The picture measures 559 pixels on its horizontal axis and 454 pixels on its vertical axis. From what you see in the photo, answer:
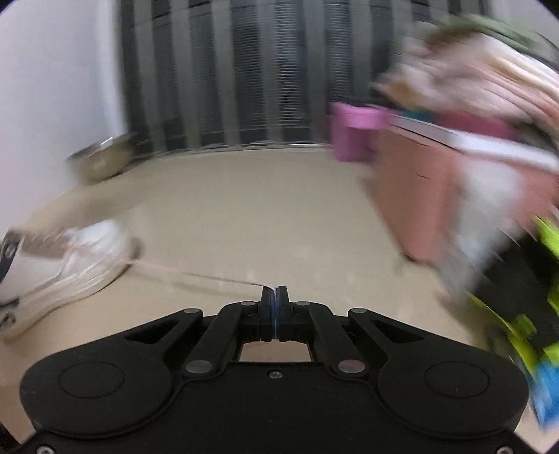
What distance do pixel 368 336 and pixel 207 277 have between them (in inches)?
8.52

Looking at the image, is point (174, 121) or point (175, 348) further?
point (174, 121)

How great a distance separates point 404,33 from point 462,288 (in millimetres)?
672

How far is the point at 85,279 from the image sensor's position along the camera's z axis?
22.9 centimetres

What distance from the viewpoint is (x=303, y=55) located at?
592 mm

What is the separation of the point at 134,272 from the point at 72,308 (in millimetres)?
89

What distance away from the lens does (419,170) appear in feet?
0.721

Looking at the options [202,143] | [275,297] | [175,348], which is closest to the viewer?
[175,348]

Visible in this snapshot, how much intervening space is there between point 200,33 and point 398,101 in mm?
592

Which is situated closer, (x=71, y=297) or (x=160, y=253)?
(x=71, y=297)

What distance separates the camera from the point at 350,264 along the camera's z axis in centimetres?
26.3

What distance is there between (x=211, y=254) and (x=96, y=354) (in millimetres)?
246

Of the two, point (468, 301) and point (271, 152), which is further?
point (271, 152)

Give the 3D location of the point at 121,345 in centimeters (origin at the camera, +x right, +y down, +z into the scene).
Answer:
(-4.0, 3.0, 5.4)

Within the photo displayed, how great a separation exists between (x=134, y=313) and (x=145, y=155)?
710mm

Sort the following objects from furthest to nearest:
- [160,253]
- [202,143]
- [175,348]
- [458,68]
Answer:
[202,143] > [160,253] > [458,68] > [175,348]

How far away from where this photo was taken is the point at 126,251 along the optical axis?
0.283 metres

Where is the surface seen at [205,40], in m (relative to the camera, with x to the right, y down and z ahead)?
(-0.199, -0.548, 0.584)

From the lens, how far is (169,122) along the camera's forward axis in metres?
0.711

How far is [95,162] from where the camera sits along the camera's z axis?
1.860 ft

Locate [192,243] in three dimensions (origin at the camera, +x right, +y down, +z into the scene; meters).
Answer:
(-0.103, 0.017, 0.314)

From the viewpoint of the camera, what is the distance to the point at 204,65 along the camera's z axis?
0.621m

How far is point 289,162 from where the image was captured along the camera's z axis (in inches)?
22.94
